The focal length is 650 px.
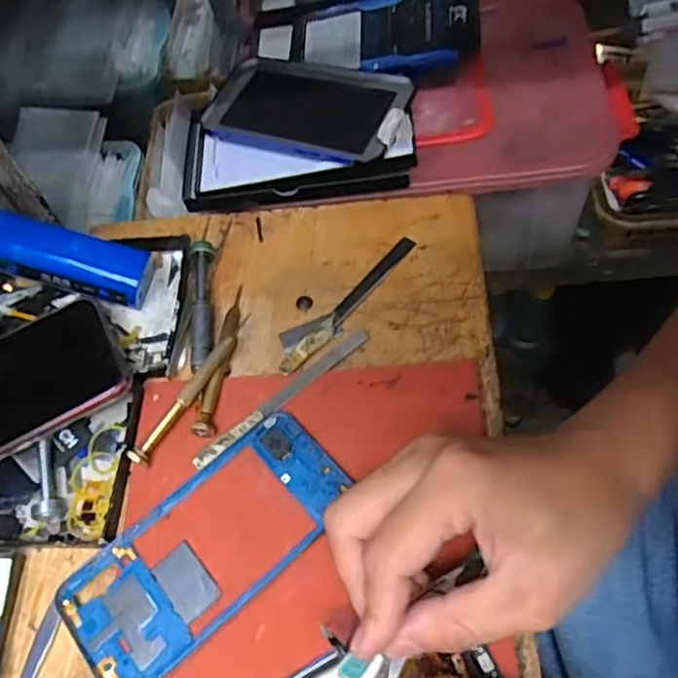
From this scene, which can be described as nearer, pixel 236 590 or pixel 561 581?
pixel 561 581

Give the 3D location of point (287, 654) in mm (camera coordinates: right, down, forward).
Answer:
(-25, 154, 320)

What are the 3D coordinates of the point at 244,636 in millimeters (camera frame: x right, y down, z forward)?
(-47, 149, 326)

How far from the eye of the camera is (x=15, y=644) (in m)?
0.342

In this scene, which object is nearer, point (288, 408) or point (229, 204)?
point (288, 408)

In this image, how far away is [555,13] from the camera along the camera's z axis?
0.560 metres

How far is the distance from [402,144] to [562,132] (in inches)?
5.37

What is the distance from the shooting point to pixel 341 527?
277 millimetres

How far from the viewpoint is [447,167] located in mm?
501

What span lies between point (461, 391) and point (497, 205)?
218 millimetres

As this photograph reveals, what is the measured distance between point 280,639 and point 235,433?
4.49 inches

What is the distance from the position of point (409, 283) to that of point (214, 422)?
0.152 meters

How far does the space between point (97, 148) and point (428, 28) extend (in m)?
0.336

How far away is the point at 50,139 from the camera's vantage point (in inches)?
24.54

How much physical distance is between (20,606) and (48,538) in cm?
3.7

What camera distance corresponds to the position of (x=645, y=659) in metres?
0.439

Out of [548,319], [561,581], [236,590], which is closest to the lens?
[561,581]

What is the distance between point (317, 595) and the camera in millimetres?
331

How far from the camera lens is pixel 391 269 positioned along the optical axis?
43.3cm

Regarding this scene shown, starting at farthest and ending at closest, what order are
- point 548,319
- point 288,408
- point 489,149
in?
1. point 548,319
2. point 489,149
3. point 288,408

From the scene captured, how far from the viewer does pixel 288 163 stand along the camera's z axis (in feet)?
1.661

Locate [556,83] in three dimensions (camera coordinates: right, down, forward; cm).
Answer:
(17.8, -20.9, 53.4)

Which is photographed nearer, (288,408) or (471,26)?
(288,408)
